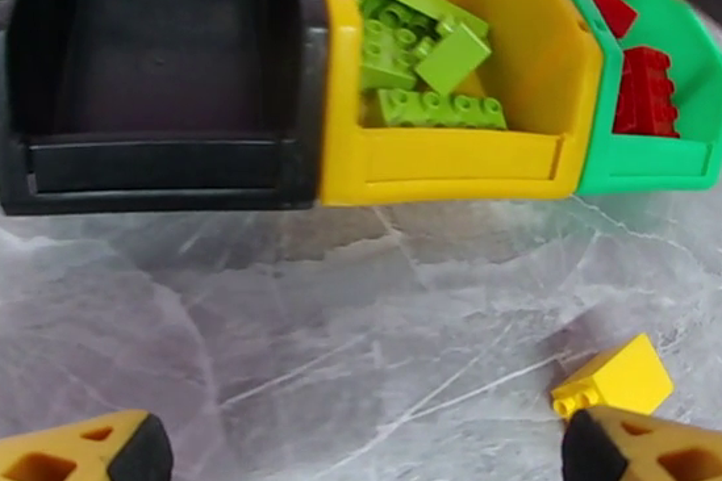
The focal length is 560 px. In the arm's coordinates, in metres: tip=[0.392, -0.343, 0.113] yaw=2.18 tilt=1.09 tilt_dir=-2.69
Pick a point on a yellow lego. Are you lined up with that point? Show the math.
Yellow lego: pixel (624, 376)
Spot straight below the gripper: (289, 463)
Error right in the picture ≈ 0.128 m
Error up in the picture ≈ 0.028 m
Picture right, in the arm's axes = (cos(yaw), sin(yaw)) = (cos(2.18), sin(2.18)) = (-0.572, 0.820)
Picture up, in the arm's axes = (-sin(yaw), cos(yaw)) = (-0.820, -0.572)
Move = error right × picture right + error up × picture up = 0.128 × (-0.572, 0.820) + 0.028 × (-0.820, -0.572) = (-0.096, 0.089) m
Target = tip + move = (0.392, -0.343) + (-0.096, 0.089) = (0.296, -0.254) m
Distance to move = √((-0.096)² + 0.089²) = 0.131 m
Lined up (within 0.02 m)? 0.131 ≥ 0.02, so no
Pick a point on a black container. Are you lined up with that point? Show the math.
Black container: pixel (157, 54)
Spot straight below the gripper: (289, 463)
Error right in the picture ≈ -0.079 m
Error up in the picture ≈ 0.173 m
Picture right, in the arm's axes = (cos(yaw), sin(yaw)) = (cos(2.18), sin(2.18)) = (-0.572, 0.820)
Picture up, in the arm's axes = (-sin(yaw), cos(yaw)) = (-0.820, -0.572)
Move = error right × picture right + error up × picture up = -0.079 × (-0.572, 0.820) + 0.173 × (-0.820, -0.572) = (-0.097, -0.164) m
Target = tip + move = (0.392, -0.343) + (-0.097, -0.164) = (0.295, -0.507) m
Distance to move = √((-0.097)² + (-0.164)²) = 0.191 m
Lined up (within 0.02 m)? 0.191 ≥ 0.02, so no
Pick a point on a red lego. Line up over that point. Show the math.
Red lego: pixel (646, 111)
Spot straight below the gripper: (289, 463)
Error right in the picture ≈ 0.185 m
Error up in the picture ≈ 0.177 m
Picture right, in the arm's axes = (cos(yaw), sin(yaw)) = (cos(2.18), sin(2.18)) = (-0.572, 0.820)
Picture up, in the arm's axes = (-sin(yaw), cos(yaw)) = (-0.820, -0.572)
Move = error right × picture right + error up × picture up = 0.185 × (-0.572, 0.820) + 0.177 × (-0.820, -0.572) = (-0.251, 0.050) m
Target = tip + move = (0.392, -0.343) + (-0.251, 0.050) = (0.141, -0.293) m
Distance to move = √((-0.251)² + 0.050²) = 0.256 m
Lined up already (within 0.02 m)? 0.256 ≥ 0.02, so no
